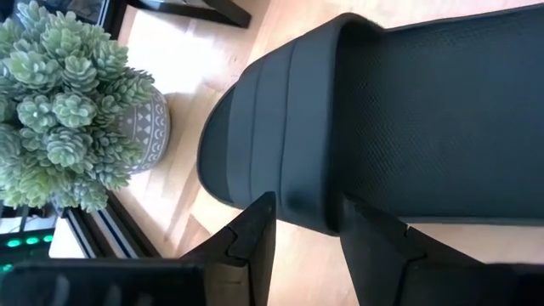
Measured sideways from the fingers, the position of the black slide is four centimetres right.
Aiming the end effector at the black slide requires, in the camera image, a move up.
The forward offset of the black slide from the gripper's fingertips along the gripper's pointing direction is three centimetres.
